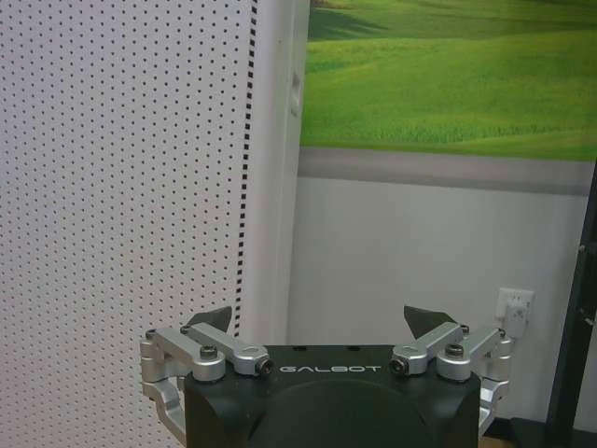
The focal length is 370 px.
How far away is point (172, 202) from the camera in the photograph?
538 millimetres

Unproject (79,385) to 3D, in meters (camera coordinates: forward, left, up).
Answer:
(0.613, 0.370, -0.260)

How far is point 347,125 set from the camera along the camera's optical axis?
998mm

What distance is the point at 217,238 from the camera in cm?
53.3

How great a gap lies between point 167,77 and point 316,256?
66.7cm

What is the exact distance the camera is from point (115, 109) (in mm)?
535

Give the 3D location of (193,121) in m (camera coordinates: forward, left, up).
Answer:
(0.516, 0.150, 0.153)

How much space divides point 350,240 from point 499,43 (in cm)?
62.1

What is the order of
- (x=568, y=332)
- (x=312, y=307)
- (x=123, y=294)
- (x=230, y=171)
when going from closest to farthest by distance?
(x=230, y=171) < (x=123, y=294) < (x=568, y=332) < (x=312, y=307)

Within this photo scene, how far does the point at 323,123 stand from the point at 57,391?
32.97 inches

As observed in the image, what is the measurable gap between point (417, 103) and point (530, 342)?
709 millimetres

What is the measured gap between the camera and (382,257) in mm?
1031

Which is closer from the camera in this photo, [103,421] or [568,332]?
[103,421]

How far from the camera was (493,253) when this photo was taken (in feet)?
3.19

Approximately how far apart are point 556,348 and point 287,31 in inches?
40.43

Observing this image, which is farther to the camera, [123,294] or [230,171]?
[123,294]

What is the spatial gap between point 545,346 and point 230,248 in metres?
0.93

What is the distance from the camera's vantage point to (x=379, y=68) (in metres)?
0.96

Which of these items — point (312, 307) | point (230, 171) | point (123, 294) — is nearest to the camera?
point (230, 171)

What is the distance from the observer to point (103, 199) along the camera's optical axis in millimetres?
557

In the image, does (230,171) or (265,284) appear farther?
(265,284)

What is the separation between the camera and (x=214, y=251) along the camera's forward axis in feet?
1.76

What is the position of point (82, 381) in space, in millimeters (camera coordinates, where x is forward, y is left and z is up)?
(610, 364, -252)
